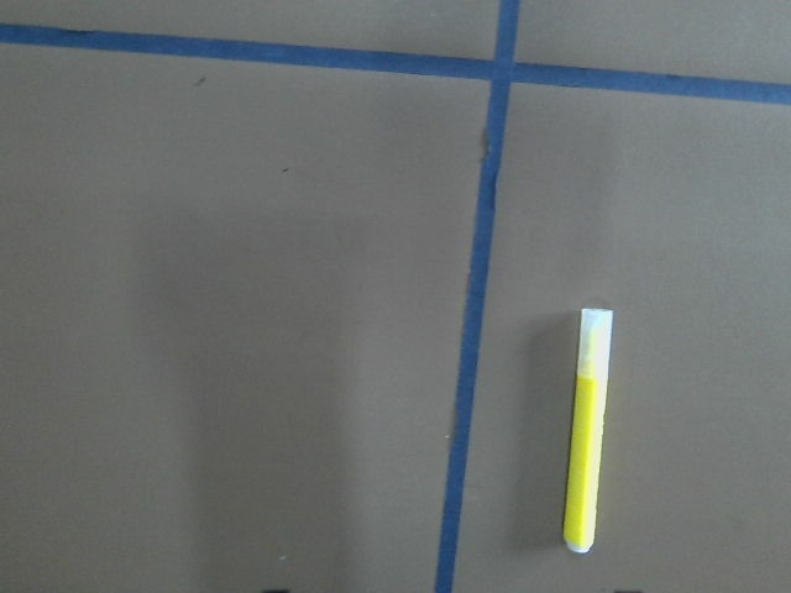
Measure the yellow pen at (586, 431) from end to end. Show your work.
True size: about 13.4 cm
Edges: (577, 552), (597, 309)
Apparent size = sqrt((597 - 577)^2 + (552 - 309)^2) = 244 px
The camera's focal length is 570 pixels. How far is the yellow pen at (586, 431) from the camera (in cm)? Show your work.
Distance from the camera = focal length * true size / apparent size = 570 * 13.4 / 244 = 31.3 cm
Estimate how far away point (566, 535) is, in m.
0.315
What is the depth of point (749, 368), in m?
0.309
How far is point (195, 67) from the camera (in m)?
0.304
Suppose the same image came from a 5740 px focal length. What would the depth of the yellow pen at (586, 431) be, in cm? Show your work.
Distance from the camera = focal length * true size / apparent size = 5740 * 13.4 / 244 = 315.2 cm
